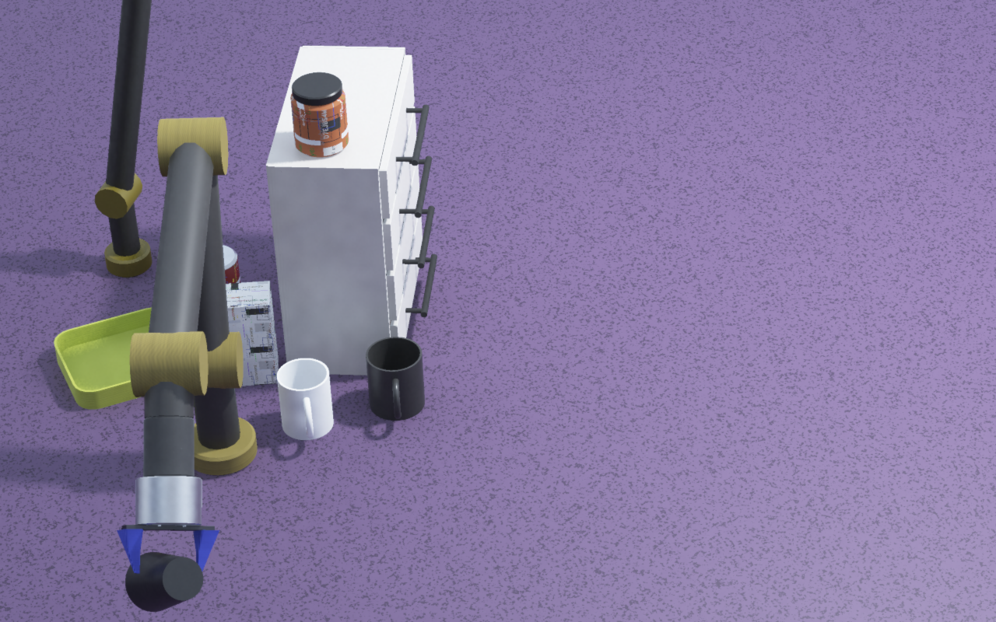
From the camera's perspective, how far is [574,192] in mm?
4121

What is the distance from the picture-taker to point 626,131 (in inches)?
168.20

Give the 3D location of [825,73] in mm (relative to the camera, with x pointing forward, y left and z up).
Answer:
(4410, -610, 442)

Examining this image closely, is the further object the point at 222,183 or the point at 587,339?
the point at 222,183

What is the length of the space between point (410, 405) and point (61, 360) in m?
0.567

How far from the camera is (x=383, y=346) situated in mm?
3651

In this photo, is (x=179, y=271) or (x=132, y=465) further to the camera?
(x=132, y=465)

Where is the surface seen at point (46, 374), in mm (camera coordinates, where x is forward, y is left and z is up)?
(3756, 716, -101)

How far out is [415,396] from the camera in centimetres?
362.6

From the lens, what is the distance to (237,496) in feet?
11.514

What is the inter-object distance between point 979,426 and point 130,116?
1412mm

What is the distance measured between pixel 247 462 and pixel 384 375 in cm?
24.2

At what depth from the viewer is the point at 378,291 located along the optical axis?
3.627 metres

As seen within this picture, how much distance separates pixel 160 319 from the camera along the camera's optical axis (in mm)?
3088

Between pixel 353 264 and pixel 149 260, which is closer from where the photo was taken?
pixel 353 264

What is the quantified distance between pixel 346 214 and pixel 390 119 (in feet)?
0.573

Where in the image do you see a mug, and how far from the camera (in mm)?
(305, 399), 3553 mm

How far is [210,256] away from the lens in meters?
3.397
